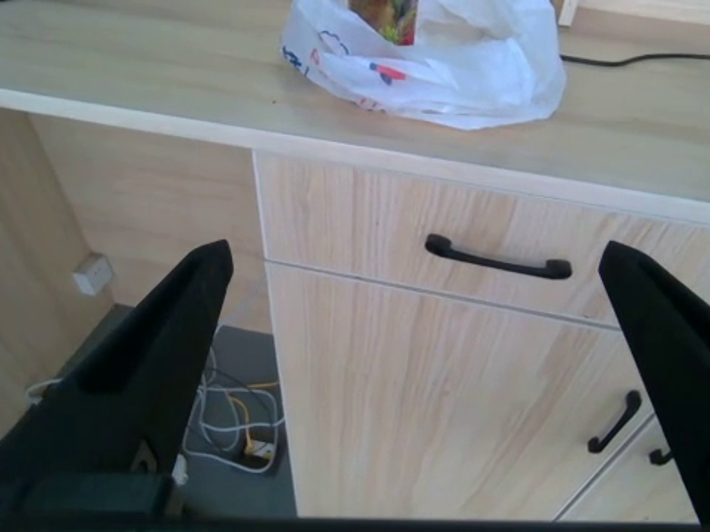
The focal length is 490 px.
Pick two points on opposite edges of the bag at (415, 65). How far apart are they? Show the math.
Real span ~ 24.1 cm
Opposite edges: (295, 65), (562, 65)
Apparent span = 562 - 295 = 267 px
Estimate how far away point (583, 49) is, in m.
0.591
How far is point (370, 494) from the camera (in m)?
0.846
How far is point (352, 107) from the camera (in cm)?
43.6
